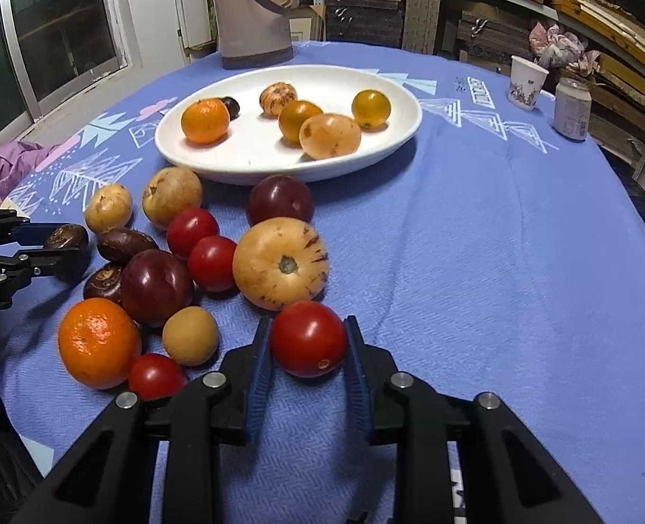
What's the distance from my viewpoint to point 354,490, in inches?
3.6 inches
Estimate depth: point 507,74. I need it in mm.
929 millimeters
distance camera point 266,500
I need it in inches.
3.4 inches
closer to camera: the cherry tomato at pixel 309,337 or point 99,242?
the cherry tomato at pixel 309,337
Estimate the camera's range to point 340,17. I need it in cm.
106.2 centimeters
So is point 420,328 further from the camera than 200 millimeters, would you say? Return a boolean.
false
